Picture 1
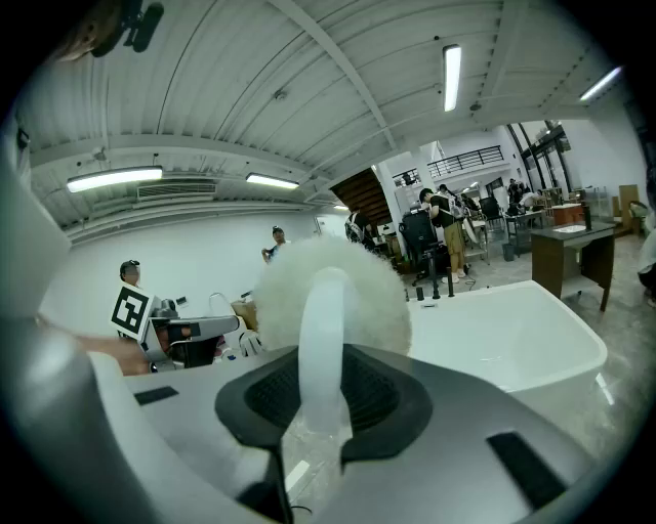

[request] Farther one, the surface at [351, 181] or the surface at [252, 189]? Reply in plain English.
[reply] The surface at [351, 181] is more distant.
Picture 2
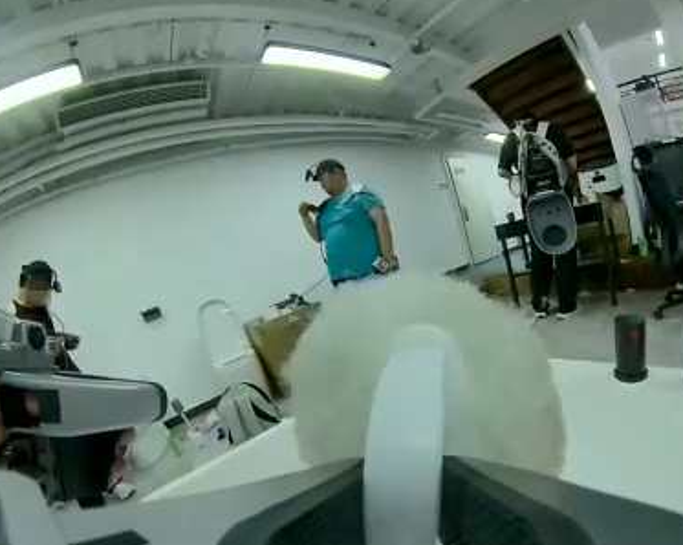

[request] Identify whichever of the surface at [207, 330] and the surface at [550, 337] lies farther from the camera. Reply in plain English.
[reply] The surface at [207, 330], it's more distant.
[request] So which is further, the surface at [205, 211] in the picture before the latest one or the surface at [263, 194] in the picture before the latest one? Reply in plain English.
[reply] The surface at [263, 194] in the picture before the latest one, by depth.
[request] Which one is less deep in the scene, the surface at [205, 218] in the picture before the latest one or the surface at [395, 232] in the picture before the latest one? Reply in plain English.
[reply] The nearer one is the surface at [205, 218] in the picture before the latest one.
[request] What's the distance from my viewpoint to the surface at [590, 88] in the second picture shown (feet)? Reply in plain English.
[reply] Around 7.2 ft.
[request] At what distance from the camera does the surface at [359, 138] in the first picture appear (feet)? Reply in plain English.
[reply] Looks like 7.6 ft.
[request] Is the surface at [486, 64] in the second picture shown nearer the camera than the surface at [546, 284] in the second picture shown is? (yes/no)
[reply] No.
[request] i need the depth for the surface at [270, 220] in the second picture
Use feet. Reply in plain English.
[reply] The surface at [270, 220] in the second picture sits about 9.9 ft away.
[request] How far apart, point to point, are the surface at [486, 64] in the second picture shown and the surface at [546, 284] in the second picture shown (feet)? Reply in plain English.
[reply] Looks like 8.0 ft.
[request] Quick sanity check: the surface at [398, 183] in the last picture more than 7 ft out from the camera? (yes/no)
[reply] Yes.
